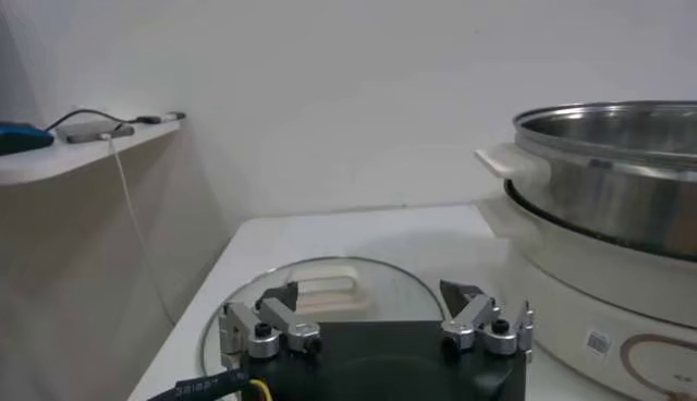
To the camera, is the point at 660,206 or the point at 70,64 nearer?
the point at 660,206

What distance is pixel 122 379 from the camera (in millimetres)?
911

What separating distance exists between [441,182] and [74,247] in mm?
802

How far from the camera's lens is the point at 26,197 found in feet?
2.395

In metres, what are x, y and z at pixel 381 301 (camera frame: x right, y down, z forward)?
(0.038, 0.125, 0.461)

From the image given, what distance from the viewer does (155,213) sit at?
753 mm

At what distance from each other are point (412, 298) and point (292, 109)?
16.45 inches

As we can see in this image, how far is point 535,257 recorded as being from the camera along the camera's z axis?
343 millimetres

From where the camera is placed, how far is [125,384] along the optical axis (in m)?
0.915

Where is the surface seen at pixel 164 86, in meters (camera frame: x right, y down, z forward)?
(-0.351, -0.220, 0.667)

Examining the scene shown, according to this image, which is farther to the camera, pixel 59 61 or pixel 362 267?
pixel 59 61

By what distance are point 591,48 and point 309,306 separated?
2.165ft

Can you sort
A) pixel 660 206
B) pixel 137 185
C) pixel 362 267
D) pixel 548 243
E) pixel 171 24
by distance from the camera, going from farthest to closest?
pixel 137 185
pixel 171 24
pixel 362 267
pixel 548 243
pixel 660 206

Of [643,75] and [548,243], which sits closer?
[548,243]

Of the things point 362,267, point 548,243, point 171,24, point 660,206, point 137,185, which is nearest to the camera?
point 660,206

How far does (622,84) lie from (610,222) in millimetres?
546

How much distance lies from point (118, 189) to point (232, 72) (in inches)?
13.43

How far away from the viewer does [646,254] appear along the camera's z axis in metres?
0.252

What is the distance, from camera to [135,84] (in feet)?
2.183

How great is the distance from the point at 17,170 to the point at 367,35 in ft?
1.736

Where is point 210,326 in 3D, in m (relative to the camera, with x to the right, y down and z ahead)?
(-0.173, 0.149, 0.435)

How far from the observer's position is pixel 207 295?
1.633 ft

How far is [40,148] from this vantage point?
46.0 centimetres
